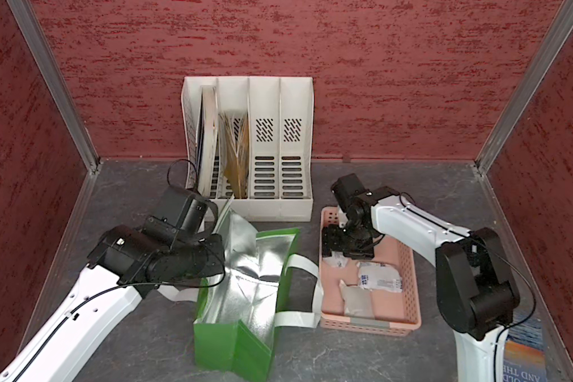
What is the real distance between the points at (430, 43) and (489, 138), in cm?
38.7
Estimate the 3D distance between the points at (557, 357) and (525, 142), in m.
0.533
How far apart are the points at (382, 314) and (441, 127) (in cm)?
57.7
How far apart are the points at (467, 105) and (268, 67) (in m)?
0.556
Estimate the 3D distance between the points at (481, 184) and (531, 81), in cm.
31.8
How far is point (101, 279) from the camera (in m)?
0.467
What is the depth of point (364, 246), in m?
0.868
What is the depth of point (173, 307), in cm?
94.1
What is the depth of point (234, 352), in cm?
76.7
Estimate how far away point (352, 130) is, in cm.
118.4
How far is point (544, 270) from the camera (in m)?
1.011
